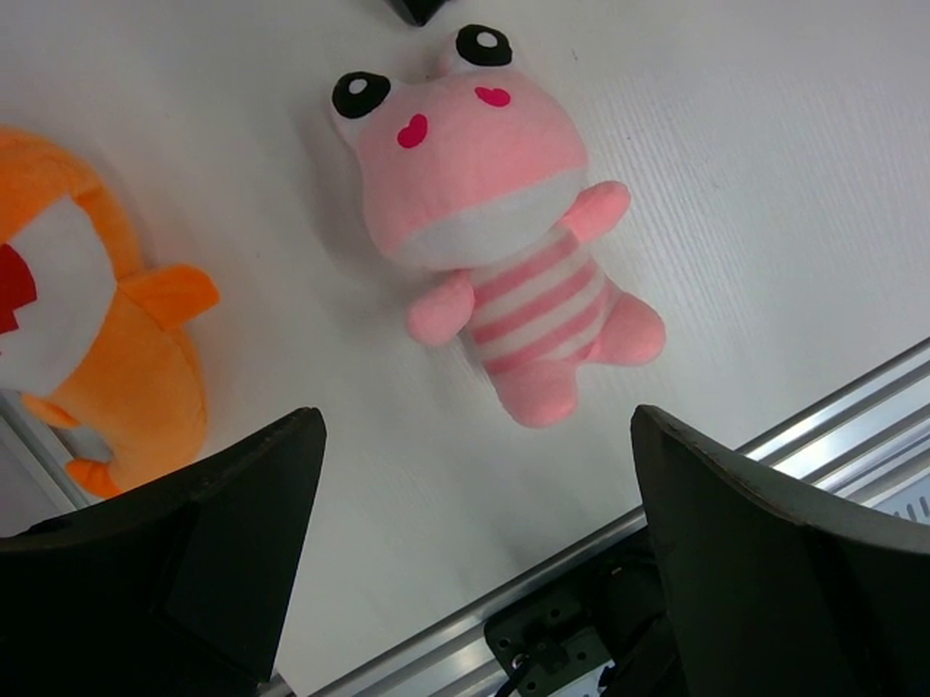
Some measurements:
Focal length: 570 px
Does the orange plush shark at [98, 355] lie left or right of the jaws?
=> Left.
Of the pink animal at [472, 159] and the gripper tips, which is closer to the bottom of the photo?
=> The gripper tips are closer to the bottom edge than the pink animal at [472, 159].
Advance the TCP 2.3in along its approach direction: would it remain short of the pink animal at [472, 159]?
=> Yes
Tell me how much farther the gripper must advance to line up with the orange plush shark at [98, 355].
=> Close to 0.075m.
